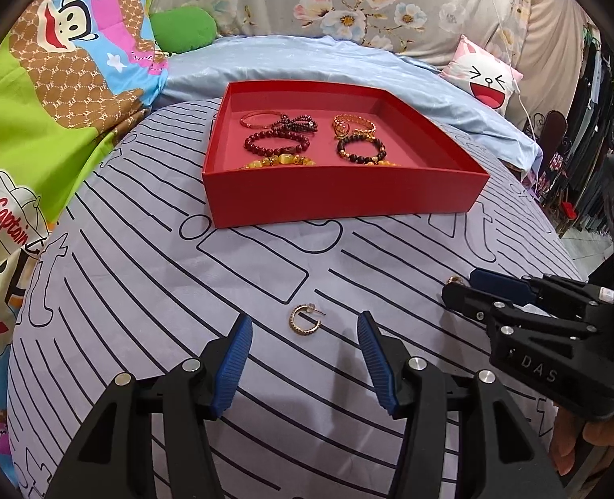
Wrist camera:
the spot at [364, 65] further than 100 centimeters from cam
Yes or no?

No

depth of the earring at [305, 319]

It's 13.9 centimeters away.

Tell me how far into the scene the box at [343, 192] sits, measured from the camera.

Close to 16.6 centimeters.

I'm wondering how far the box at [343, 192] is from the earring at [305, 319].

approx 8.8 centimeters

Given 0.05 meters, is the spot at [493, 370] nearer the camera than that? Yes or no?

No

